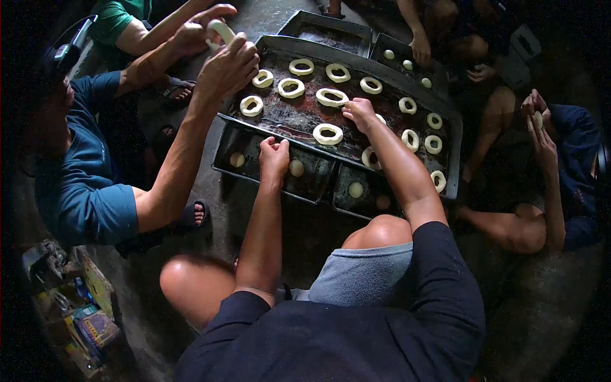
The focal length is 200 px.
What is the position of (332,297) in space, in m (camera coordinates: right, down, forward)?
(0.046, 0.230, 0.370)

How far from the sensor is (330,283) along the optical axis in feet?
1.231

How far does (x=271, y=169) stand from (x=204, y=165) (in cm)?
44.0

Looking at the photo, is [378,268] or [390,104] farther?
[390,104]

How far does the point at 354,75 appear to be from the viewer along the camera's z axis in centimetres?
58.1

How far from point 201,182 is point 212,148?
0.141 metres

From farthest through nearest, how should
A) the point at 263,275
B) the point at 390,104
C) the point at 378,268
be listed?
the point at 390,104 > the point at 263,275 > the point at 378,268

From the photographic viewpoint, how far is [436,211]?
29.9 cm

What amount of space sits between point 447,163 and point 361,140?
0.352 m

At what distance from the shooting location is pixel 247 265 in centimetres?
33.8

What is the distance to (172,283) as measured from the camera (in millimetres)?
257

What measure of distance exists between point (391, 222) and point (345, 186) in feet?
1.042

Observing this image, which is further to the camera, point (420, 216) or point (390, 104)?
point (390, 104)

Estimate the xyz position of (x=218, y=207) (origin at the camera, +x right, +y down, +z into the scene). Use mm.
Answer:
(-340, 65, 658)

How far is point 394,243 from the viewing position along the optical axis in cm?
28.2

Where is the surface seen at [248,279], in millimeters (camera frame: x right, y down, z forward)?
(-119, 168, 327)

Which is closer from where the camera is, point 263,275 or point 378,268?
point 378,268

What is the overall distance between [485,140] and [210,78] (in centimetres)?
104.5

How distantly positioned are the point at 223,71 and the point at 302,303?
1.439 feet

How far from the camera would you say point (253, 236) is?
1.167ft

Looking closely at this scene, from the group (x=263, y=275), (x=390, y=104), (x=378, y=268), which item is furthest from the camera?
(x=390, y=104)

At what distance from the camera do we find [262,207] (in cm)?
36.8

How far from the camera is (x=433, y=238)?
25.2 cm
